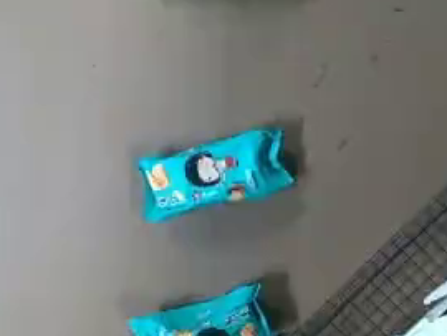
Looking at this photo, what's the depth of the spot at pixel (123, 78)? Answer in cm. Just the number. 55.6
In three-dimensional space, how far apart are the chips at pixel (214, 174) and the spot at pixel (219, 166)? Answer in cm. Just the number. 0.8
Please determine how far apart the spot at pixel (123, 78) and the spot at pixel (399, 209) are. Answer in cm. Just the number. 26.2
Range to the chips at pixel (214, 174)? Answer in cm. Just the number. 52.4
Say the depth of the spot at pixel (219, 166). Answer in cm. Just the number. 52.4
